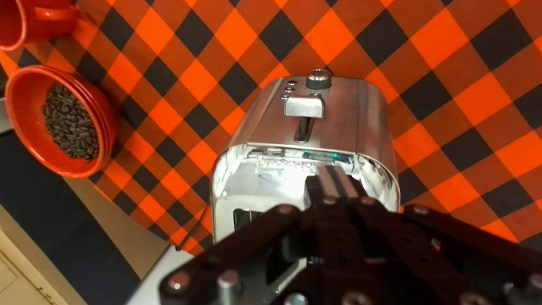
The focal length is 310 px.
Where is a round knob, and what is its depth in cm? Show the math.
Location: (319, 77)
Endpoints: (306, 79), (330, 79)
Size in pixels = 330 - 306 = 24 px
Real size ≈ 2.4 cm
Depth = focal length * real size / size in pixels = 310 * 2.4 / 24 = 31.0 cm
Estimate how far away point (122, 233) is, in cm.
93.2
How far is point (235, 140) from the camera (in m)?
0.26
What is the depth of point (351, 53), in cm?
34.1
